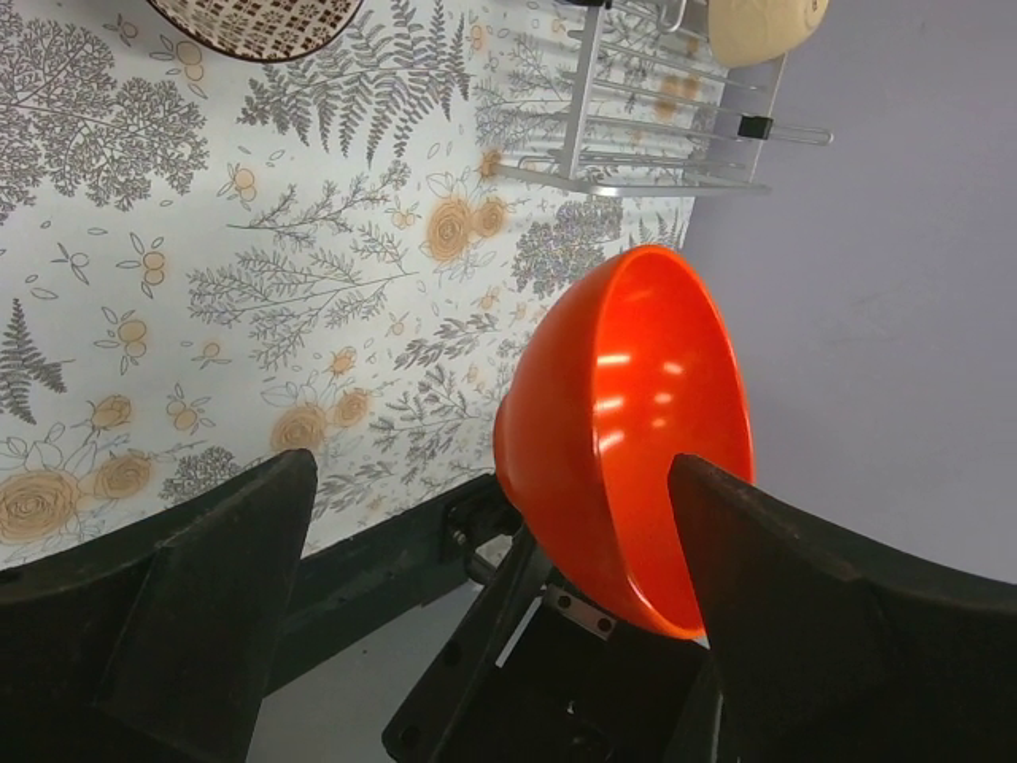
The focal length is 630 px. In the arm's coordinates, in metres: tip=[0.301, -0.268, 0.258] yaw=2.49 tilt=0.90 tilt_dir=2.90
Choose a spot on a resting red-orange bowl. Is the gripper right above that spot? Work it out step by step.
Resting red-orange bowl: at (626, 382)
Spot straight below the gripper: (100, 245)
Offset right in the image ≈ 0.093 m
Offset up in the image ≈ -0.026 m
Image right, in the arm's axes = (cos(yaw), sin(yaw)) = (cos(2.49), sin(2.49)) = (-0.795, 0.606)
Image up, in the arm's axes = (-sin(yaw), cos(yaw)) = (-0.606, -0.795)
Move = offset right × image right + offset up × image up = 0.093 × (-0.795, 0.606) + (-0.026) × (-0.606, -0.795) = (-0.058, 0.077) m
Target = tip + move = (0.301, -0.268) + (-0.058, 0.077) = (0.243, -0.191) m
Distance to move = √((-0.058)² + 0.077²) = 0.096 m
Lined up (within 0.02 m)? 0.096 ≥ 0.02, so no
